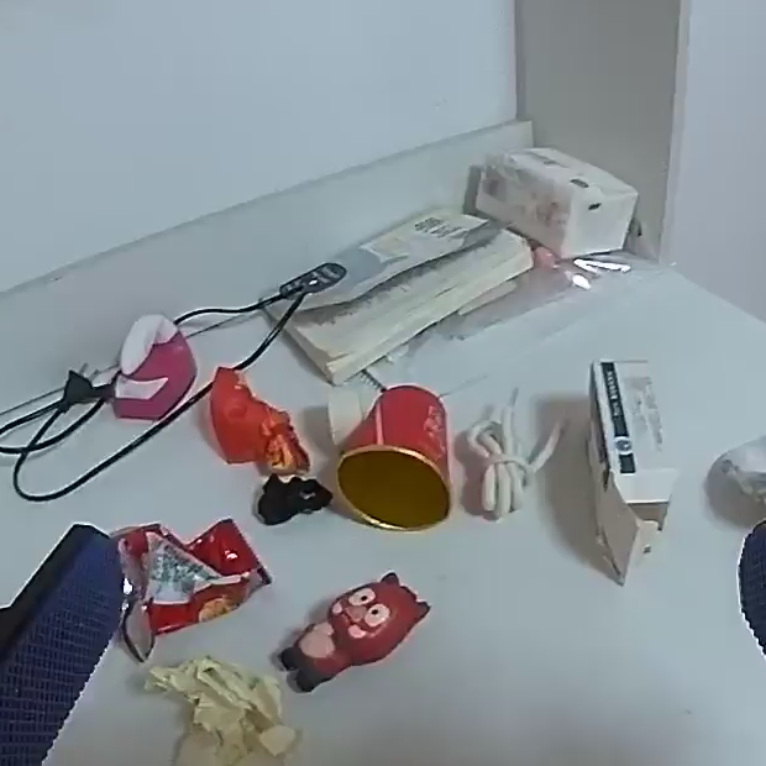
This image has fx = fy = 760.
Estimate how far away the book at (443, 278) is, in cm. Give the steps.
True span ≈ 20.9 cm
Edge pixels: (305, 355), (518, 237)
Apparent span = sqrt((518 - 305)^2 + (355 - 237)^2) = 244 px
Depth = focal length * true span / apparent span = 760 * 20.9 / 244 = 65.1 cm
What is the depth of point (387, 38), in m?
0.651
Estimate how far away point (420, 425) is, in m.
0.471
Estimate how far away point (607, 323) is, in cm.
63.7
